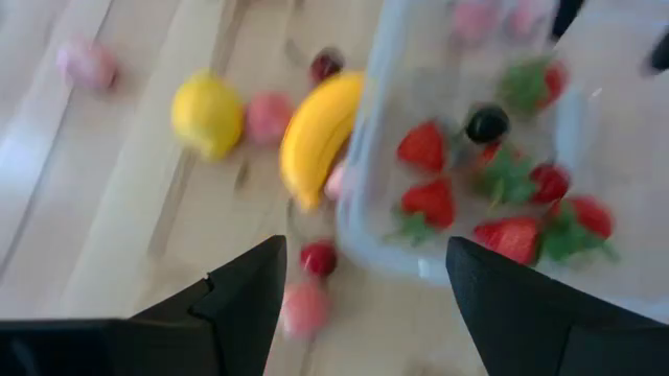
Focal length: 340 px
If I want to set a napkin beside the smooth curved banana seen at <319, 130> on the side facing the red strawberry seen at <509, 234>, which side of the smooth curved banana seen at <319, 130> is that in the image, left or right?
(a) right (b) left
=> (a) right
Which would be the incorrect pick if the instruction was 'take the one on the left in this view', the smooth curved banana seen at <319, 130> or the red strawberry seen at <509, 234>?
(a) the red strawberry (b) the smooth curved banana
=> (a) the red strawberry
Which vertical rule-of-thirds line is the yellow lemon seen at <207, 109> nearer to: right or left?
(a) left (b) right
=> (a) left
